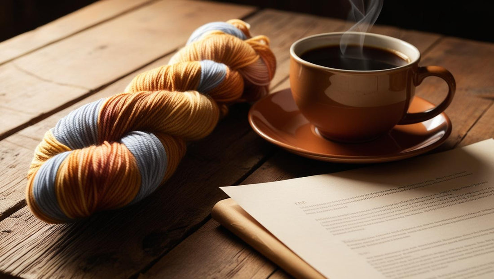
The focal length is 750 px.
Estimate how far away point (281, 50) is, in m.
0.751
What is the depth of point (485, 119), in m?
0.614
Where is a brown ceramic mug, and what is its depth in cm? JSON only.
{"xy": [361, 89], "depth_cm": 53.1}
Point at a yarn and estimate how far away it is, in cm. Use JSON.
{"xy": [147, 126], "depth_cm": 50.1}
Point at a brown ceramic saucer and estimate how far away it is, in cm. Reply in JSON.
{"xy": [318, 147], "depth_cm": 56.0}
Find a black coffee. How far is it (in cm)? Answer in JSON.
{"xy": [354, 58], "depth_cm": 57.9}
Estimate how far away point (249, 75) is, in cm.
60.6
